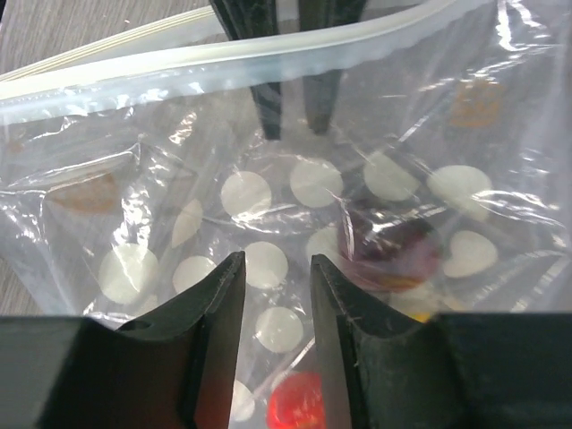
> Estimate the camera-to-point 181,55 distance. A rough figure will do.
4 in
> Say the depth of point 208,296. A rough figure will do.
4 in
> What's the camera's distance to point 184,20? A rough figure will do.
8 in
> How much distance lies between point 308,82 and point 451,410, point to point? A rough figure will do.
4 in
